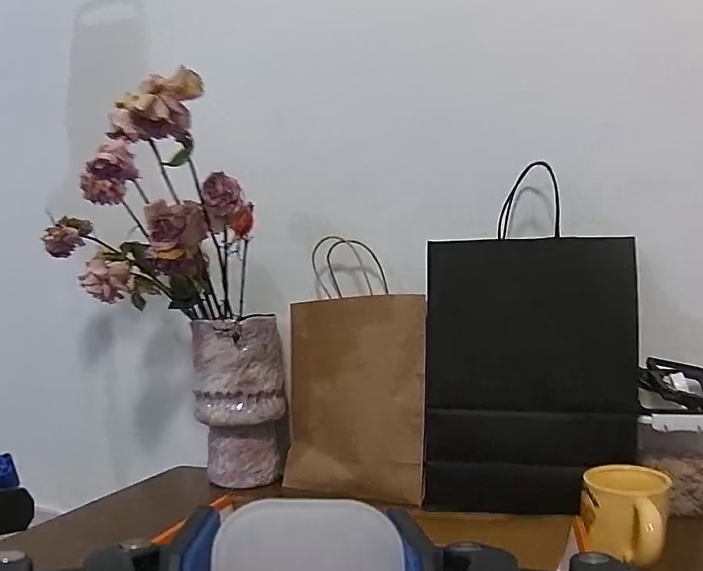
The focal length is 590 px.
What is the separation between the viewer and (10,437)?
109.7 cm

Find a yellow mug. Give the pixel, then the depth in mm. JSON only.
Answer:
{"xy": [623, 514], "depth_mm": 473}

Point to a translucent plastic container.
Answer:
[305,569]

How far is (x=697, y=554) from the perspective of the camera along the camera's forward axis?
0.469 metres

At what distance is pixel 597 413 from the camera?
606mm

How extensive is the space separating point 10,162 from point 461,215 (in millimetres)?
951

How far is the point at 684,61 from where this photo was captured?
0.672 m

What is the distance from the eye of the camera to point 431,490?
0.670 meters

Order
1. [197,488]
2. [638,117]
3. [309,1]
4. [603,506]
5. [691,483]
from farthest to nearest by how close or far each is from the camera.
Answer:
[309,1], [197,488], [638,117], [691,483], [603,506]

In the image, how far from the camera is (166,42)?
0.962 meters

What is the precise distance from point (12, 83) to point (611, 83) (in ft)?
3.891

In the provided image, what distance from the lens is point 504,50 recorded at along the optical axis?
2.498 ft

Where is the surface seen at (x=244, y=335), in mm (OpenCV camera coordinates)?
(-140, 65, 767)

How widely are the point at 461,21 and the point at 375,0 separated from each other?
13.7 cm

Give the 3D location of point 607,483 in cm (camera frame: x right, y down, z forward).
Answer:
(27.0, 19.5, 54.4)

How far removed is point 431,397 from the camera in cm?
68.1

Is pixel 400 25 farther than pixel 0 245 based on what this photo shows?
No

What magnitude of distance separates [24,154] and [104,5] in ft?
1.169
